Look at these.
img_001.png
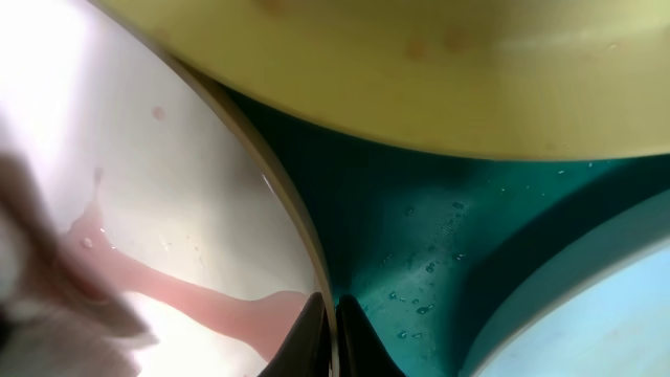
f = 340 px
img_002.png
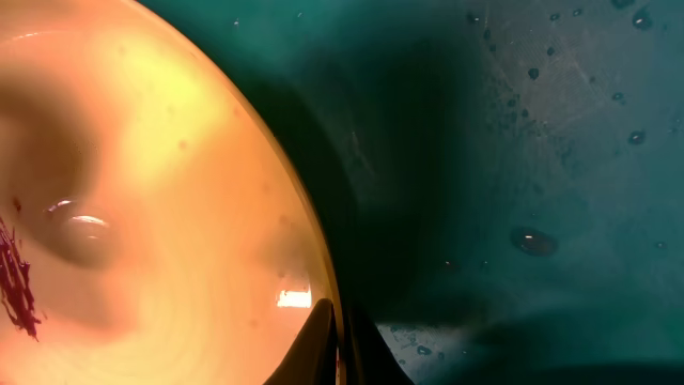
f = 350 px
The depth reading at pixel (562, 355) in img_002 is 9.1 cm.
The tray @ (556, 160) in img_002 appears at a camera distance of 8.0 cm.
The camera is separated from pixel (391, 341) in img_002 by 10.2 cm.
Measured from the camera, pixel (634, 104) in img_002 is 7.4 cm away.
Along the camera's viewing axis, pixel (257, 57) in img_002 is 9.0 cm out.
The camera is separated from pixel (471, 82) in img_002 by 8.0 cm.
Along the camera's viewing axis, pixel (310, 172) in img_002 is 9.4 cm out.
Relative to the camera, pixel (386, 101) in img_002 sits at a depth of 8.6 cm.
